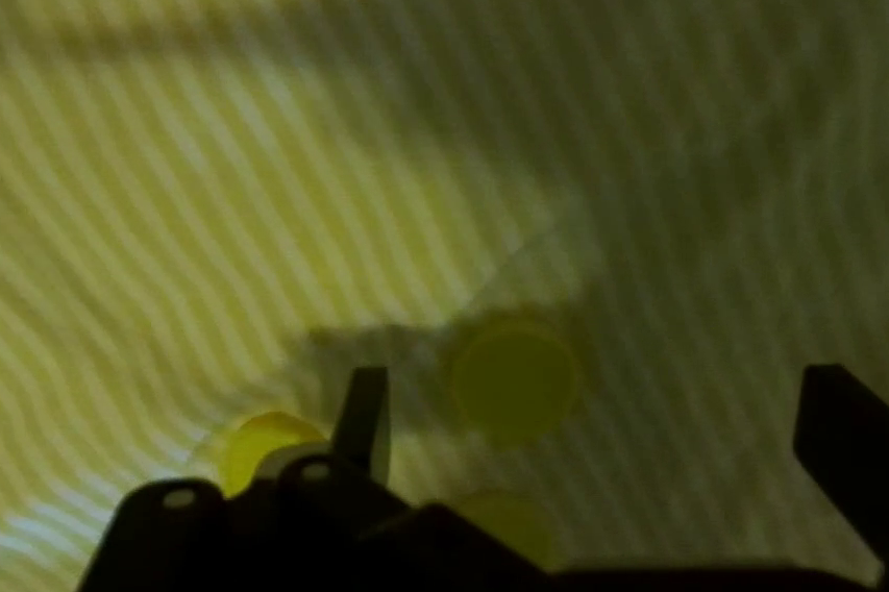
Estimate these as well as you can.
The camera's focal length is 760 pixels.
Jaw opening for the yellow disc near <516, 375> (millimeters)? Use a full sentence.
The width across the yellow disc near <516, 375> works out to 31 millimeters.
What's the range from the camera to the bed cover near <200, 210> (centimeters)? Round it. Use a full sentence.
Seen from the camera, the bed cover near <200, 210> lies at a depth of 18 centimeters.
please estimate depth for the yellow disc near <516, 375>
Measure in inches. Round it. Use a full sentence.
Measured from the camera, the yellow disc near <516, 375> is 7 inches away.
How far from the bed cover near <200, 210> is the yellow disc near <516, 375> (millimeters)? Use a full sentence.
The real-world distance between the yellow disc near <516, 375> and the bed cover near <200, 210> is approximately 85 millimeters.
